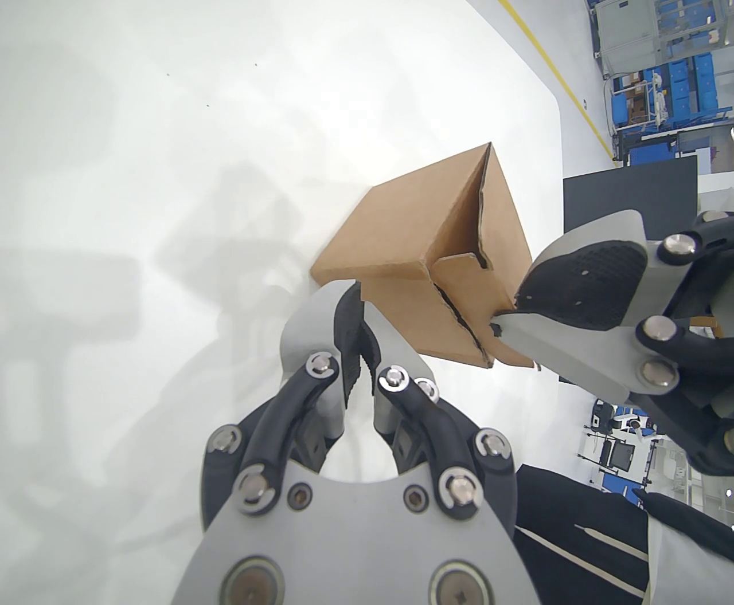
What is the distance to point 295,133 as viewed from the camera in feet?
0.499

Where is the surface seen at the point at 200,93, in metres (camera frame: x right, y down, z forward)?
(-0.073, -0.099, 0.121)

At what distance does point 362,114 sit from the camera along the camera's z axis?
18.2cm

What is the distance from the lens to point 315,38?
156 millimetres

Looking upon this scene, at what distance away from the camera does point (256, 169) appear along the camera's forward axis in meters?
0.140

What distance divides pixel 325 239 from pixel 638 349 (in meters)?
0.150

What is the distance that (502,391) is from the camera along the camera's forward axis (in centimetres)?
35.6

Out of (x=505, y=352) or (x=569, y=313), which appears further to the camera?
(x=505, y=352)

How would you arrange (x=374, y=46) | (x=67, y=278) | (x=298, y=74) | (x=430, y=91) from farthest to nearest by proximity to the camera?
(x=430, y=91) → (x=374, y=46) → (x=298, y=74) → (x=67, y=278)

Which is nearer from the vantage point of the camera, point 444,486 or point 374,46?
point 444,486

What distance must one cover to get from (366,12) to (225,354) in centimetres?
24.3

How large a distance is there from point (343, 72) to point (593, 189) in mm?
1066

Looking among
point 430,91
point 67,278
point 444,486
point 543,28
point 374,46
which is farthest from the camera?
point 543,28

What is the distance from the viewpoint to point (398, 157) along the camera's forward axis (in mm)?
206

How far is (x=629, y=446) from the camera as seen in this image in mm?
4171

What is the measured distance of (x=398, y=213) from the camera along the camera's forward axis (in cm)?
14.1

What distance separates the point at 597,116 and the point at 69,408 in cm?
599.1

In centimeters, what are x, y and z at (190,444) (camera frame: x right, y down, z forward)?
(-8.0, 6.5, 12.6)

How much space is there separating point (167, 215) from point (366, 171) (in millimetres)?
125

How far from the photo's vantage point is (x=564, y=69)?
8.732ft

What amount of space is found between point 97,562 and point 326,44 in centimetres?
29.2

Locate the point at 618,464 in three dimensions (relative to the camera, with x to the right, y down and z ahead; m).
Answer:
(4.288, 2.610, 4.150)

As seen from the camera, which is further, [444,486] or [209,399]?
[209,399]
